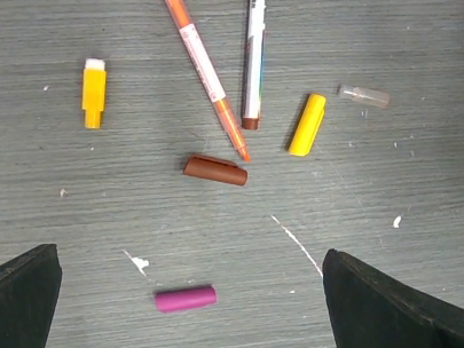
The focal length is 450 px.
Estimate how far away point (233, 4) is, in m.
0.28
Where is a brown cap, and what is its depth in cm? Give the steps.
Pixel: (203, 167)
Opposite edges: (187, 163), (247, 175)
Size in the image = √((247 − 187)² + (175 − 163)²) = 61 px
Real size ≈ 4.0 cm
Distance from the camera = focal length × real size ÷ size in the image = 450 × 4.0 ÷ 61 = 29.5 cm
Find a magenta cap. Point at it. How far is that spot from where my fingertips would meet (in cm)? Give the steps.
Where the fingertips would meet: pixel (190, 255), depth ≈ 14.9 cm
Magenta cap: pixel (175, 300), depth ≈ 30.5 cm
Ahead = object depth − fingertip depth = 30.5 − 14.9 = 15.6 cm
Right of the fingertips ≈ -1.2 cm
Down from the fingertips ≈ 4.8 cm
Distance = √(ahead² + right² + down²) = √(15.6² + (-1.2)² + 4.8²) = 16.4 cm
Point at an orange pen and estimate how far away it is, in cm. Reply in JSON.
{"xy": [175, 5], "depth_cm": 26.8}
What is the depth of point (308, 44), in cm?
29.1
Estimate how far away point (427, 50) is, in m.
0.30
